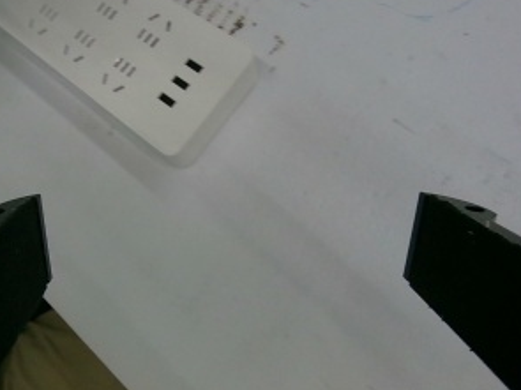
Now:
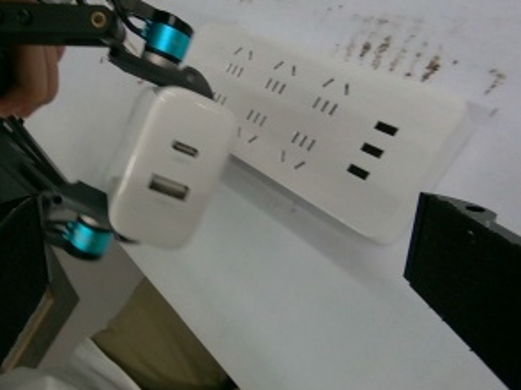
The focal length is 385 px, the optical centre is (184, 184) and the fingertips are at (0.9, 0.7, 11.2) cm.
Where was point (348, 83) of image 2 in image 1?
[170, 21]
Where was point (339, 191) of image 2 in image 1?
[150, 116]
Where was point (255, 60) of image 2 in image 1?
out of view
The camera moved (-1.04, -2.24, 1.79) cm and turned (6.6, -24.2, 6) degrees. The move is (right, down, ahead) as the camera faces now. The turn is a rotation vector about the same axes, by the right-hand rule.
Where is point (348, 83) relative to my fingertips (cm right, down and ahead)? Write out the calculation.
Same point in image 1: (170, 21)
Lens distortion: small
With the camera's turn undone = (170, 21) rotated by (-6.6, 24.2, -6) degrees = (321, 56)
Shift in x = 321 - 348 = -27 px
Pixels from centre = 321 - 184 = 137 px
Depth = (focal length × move right - pixels from centre × move ahead) / shift = (385 × (-1.04) - 137 × 1.79) / (-27) = (-400.4 - 245.23) / (-27) = -645.63 / (-27) = 23.9 cm
Right of the camera = (x - centre x) × depth / focal length = (348 - 184) × 23.9 / 385 = 10.2 cm
Down from the camera = (y - centre y) × depth / focal length = (83 - 184) × 23.9 / 385 = -6.3 cm
From the fingertips = (right, down, depth) - fingertips = (10.2, -6.3, 23.9) - (0.9, 0.7, 11.2) = (9.3, -7.0, 12.7) cm
Would the fingertips close on that exact spot? no
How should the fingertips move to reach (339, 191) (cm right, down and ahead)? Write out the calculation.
Same point in image 1: (150, 116)
Lens distortion: small
With the camera's turn undone = (150, 116) rotated by (-6.6, 24.2, -6) degrees = (312, 155)
Shift in y = 155 - 191 = -36 px
Pixels from centre = 155 - 184 = -29 px
Depth = (focal length × move down - pixels from centre × move ahead) / shift = (385 × (-2.24) - (-29) × 1.79) / (-36) = (-862.4 - (-51.91)) / (-36) = -810.49 / (-36) = 22.5 cm
Right of the camera = (x - centre x) × depth / focal length = (339 - 184) × 22.5 / 385 = 9.1 cm
Down from the camera = (y - centre y) × depth / focal length = (191 - 184) × 22.5 / 385 = 0.4 cm
From the fingertips = (right, down, depth) - fingertips = (9.1, 0.4, 22.5) - (0.9, 0.7, 11.2) = (8.2, -0.3, 11.3) cm
Would the fingertips close on that exact spot? no
